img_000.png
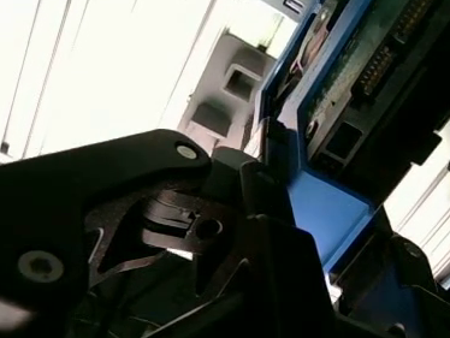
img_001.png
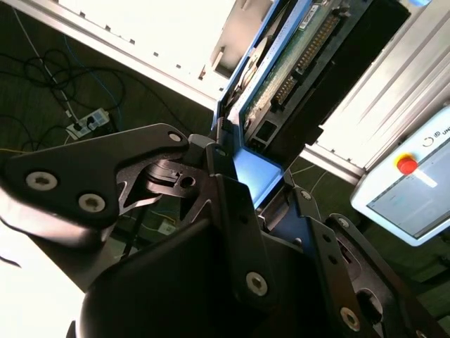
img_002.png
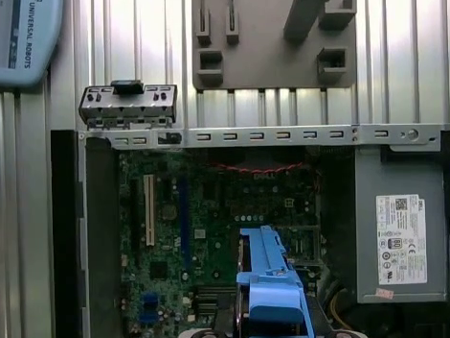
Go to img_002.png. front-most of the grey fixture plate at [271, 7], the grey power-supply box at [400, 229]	the grey power-supply box
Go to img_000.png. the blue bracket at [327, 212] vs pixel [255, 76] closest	the blue bracket at [327, 212]
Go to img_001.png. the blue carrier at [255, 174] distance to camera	13.0cm
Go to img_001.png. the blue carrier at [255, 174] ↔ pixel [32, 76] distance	154.0cm
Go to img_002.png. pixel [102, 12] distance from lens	49.0cm
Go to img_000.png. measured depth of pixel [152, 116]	51.5cm
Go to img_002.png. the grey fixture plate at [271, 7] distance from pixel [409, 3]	18.0cm
